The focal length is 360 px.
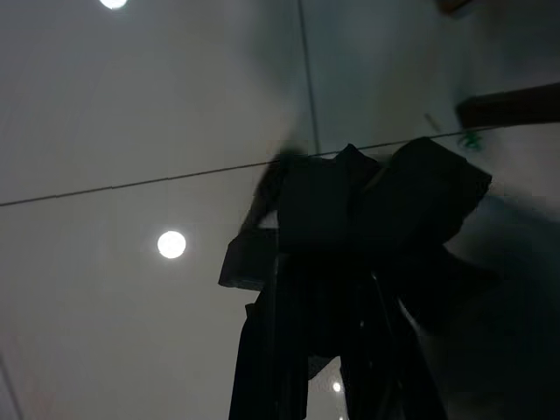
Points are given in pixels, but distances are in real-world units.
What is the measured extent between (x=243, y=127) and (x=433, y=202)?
537 millimetres

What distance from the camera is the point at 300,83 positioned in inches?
23.70

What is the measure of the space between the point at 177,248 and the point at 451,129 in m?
0.54

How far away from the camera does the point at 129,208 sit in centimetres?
59.1

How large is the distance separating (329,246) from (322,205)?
11 millimetres

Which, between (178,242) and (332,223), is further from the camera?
(178,242)

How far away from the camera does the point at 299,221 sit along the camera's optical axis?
0.289 ft

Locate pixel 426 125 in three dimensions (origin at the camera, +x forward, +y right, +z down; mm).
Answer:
(652, 263, -156)

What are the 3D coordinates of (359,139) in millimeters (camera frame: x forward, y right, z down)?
(633, 135, -126)

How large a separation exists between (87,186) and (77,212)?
0.04m

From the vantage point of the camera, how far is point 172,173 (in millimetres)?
590

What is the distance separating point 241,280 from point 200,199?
1.656ft

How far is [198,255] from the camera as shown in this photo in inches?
24.29

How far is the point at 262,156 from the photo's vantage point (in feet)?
2.00

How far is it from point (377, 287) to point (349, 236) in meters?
0.01

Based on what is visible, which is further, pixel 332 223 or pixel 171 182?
pixel 171 182

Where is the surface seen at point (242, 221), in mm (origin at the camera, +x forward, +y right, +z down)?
(618, -70, 19)

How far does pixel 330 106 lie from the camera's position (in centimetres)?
61.7

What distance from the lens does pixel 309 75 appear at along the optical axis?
603 mm

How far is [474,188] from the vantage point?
92 millimetres
